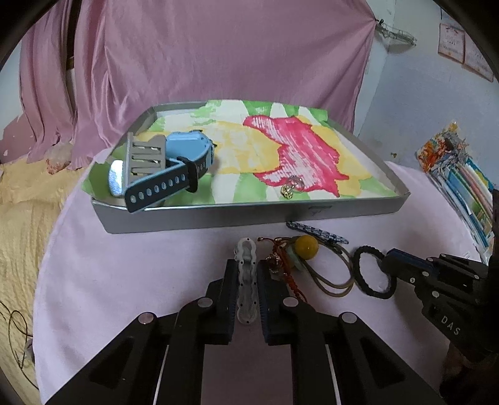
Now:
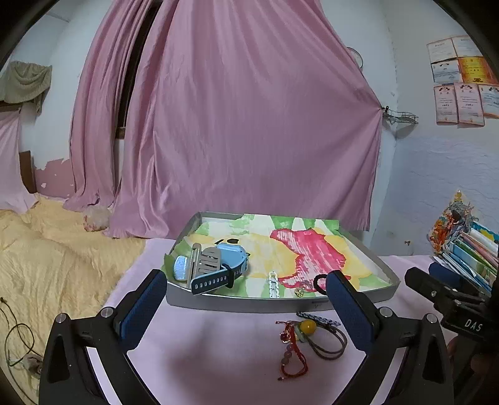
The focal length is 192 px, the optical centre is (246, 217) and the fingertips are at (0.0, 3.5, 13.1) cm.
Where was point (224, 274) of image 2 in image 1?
[180, 172]
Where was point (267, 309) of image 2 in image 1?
[244, 219]
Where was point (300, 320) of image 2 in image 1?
[293, 235]
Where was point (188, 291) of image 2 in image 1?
[122, 209]
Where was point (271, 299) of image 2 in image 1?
[249, 204]
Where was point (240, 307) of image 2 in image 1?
[206, 221]
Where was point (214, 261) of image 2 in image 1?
[156, 153]
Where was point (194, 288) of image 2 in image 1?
[130, 203]
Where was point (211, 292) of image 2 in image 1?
[161, 203]
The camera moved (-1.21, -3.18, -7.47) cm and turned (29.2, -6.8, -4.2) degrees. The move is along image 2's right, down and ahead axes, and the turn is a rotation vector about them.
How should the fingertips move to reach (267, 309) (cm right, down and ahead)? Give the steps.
Match in image 1: (244, 219)
Lens distortion: too large to triangulate
Depth ≈ 20.3 cm
Right of the camera ≈ 2.4 cm
Down from the camera ≈ 10.6 cm
Offset = (right, down, depth) − fingertips = (2.4, 10.6, 20.3) − (0.0, 3.5, 13.1) = (2.4, 7.1, 7.2) cm
Between the fingers? no
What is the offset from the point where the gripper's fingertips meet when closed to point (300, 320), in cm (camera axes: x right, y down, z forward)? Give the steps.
Match in image 1: (293, 235)
Lens distortion: too large to triangulate
Depth ≈ 20.1 cm
Right of the camera ≈ 6.4 cm
Down from the camera ≈ 12.4 cm
Offset = (right, down, depth) − fingertips = (6.4, 12.4, 20.1) − (0.0, 3.5, 13.1) = (6.4, 8.9, 7.0) cm
Between the fingers? no
